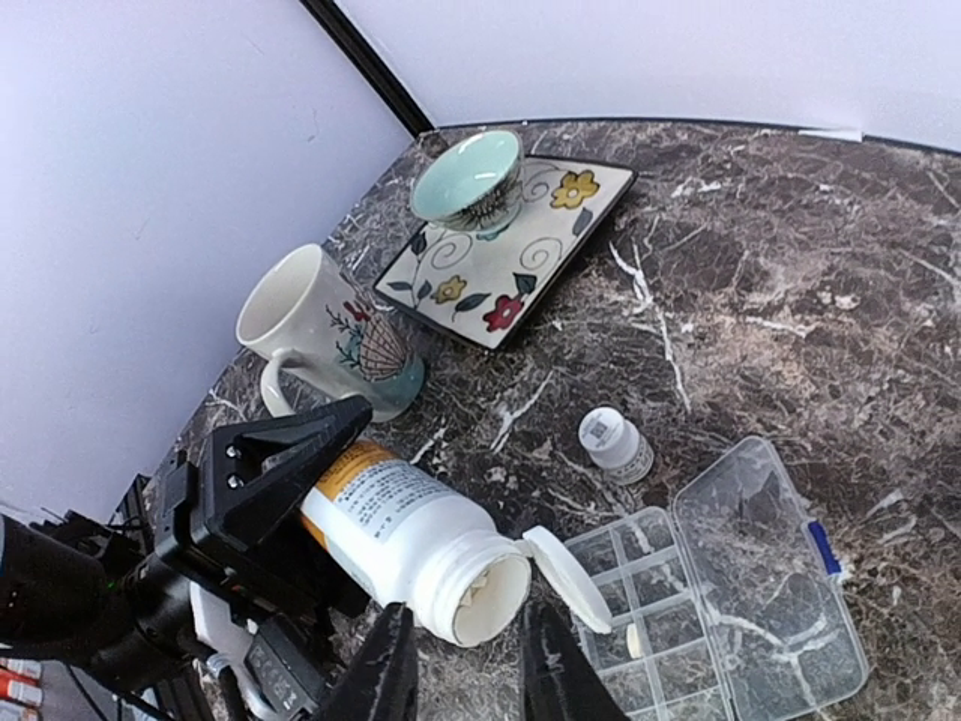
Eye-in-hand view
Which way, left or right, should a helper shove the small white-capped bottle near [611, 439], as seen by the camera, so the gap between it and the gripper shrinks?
left
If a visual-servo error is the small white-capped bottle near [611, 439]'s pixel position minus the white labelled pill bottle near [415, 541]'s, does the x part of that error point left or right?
right
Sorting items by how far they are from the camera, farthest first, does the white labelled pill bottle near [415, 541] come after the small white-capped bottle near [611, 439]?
yes
